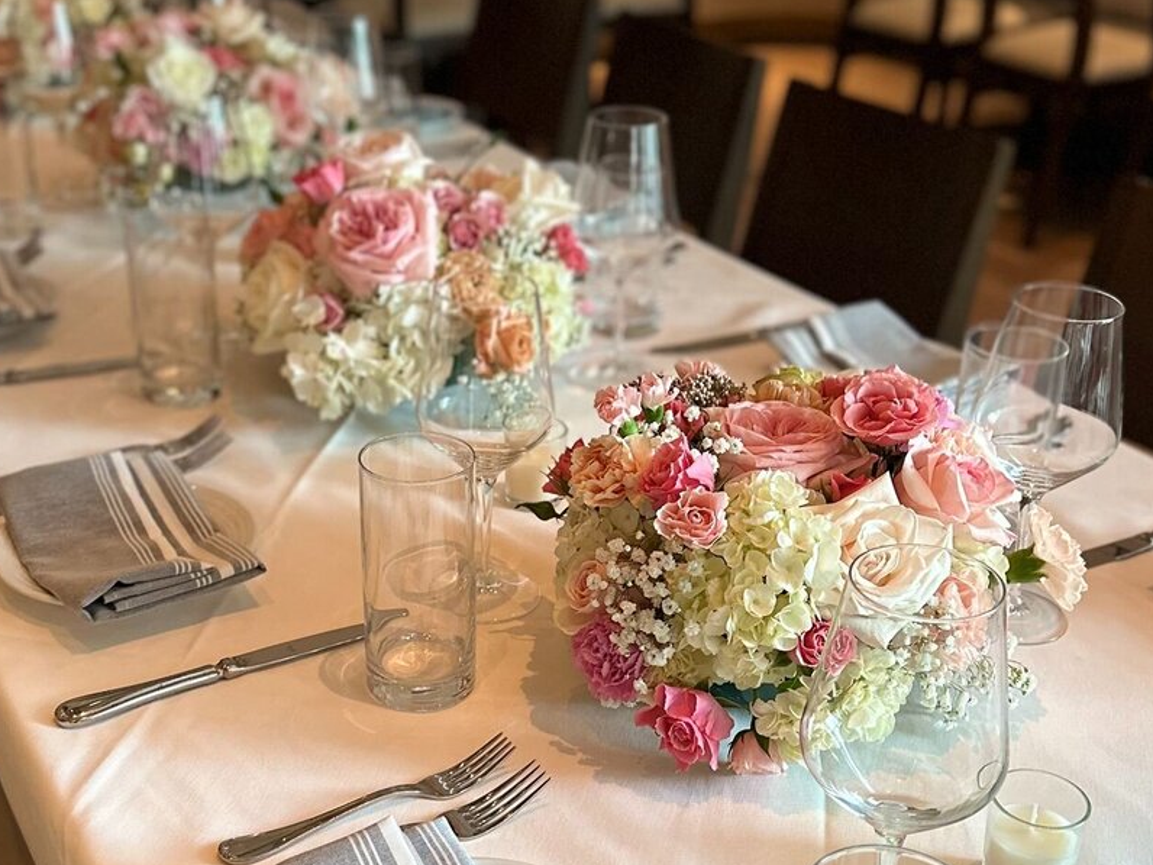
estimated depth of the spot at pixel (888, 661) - 39.4 in
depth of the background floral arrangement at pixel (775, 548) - 41.9 in
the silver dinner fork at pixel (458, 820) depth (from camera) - 43.5 in
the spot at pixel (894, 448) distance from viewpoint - 44.2 in
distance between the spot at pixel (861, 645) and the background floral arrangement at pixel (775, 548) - 3.5 in
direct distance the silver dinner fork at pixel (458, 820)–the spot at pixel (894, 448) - 10.8 in
